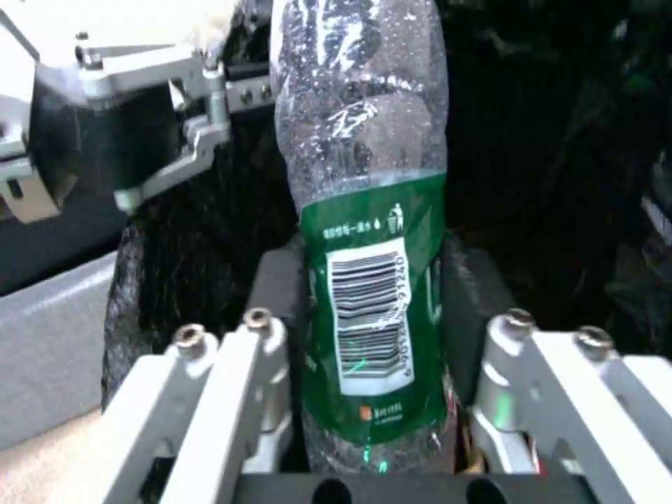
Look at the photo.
[request] Is the distance from the camera to point <158, 113> smaller than the distance from the camera to point <94, 229>? Write 1 for yes and 0 for no.
[reply] 1
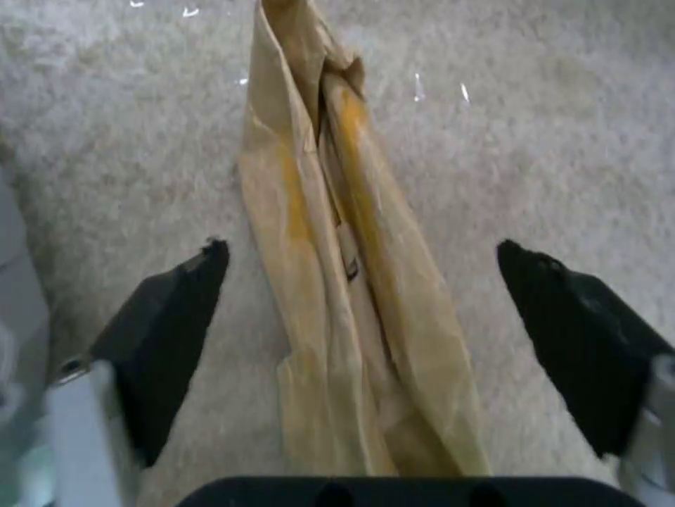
[request] Is the distance from the camera to point <430, 441> smaller than the distance from the camera to point <240, 115>? Write 1 for yes and 0 for no.
[reply] 1
